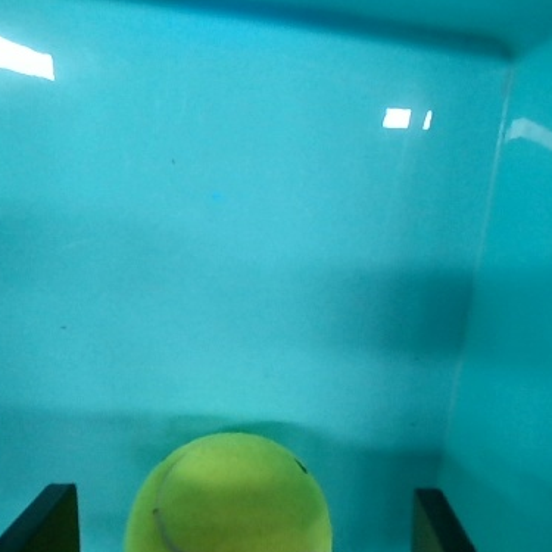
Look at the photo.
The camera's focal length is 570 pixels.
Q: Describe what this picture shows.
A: A yellow-green tennis ball sits between two dark gripper fingers against a shiny turquoise surface with a wall on the right.
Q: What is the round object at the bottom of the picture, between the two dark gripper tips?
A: It is a yellow-green tennis ball.
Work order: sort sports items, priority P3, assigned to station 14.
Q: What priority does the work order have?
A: The work order has priority P3.
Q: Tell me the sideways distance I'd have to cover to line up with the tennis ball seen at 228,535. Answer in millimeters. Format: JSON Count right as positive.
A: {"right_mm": -6}
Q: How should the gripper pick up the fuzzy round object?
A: Close evenly around its middle, gently but firmly.
